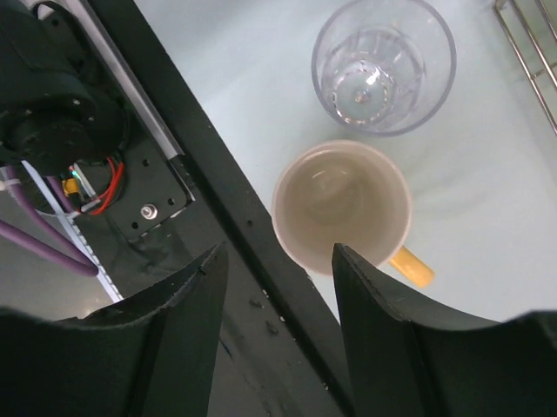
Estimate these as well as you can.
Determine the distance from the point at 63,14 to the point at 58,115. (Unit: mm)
160
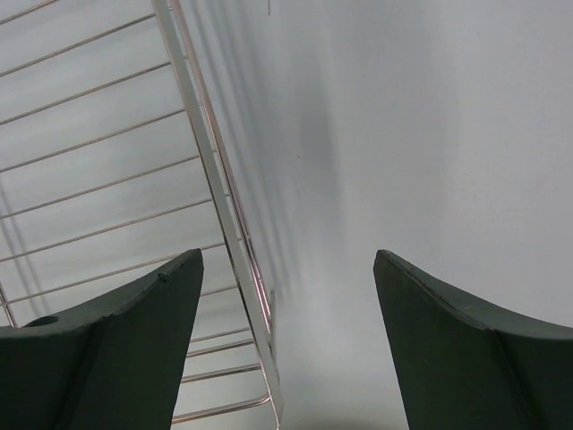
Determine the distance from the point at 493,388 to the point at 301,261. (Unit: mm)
191
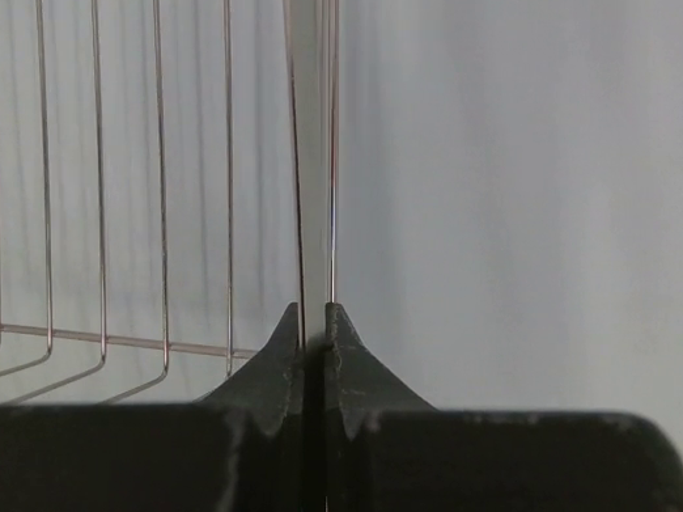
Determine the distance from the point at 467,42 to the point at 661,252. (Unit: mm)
91
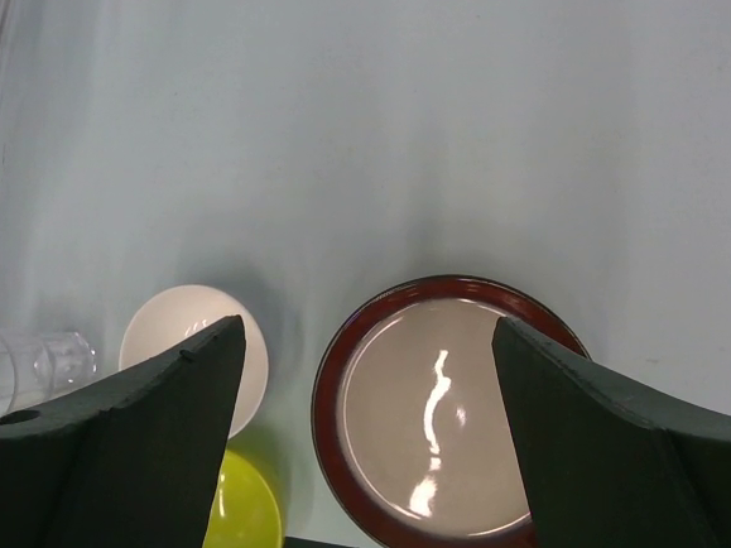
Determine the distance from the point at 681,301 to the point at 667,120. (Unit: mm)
132
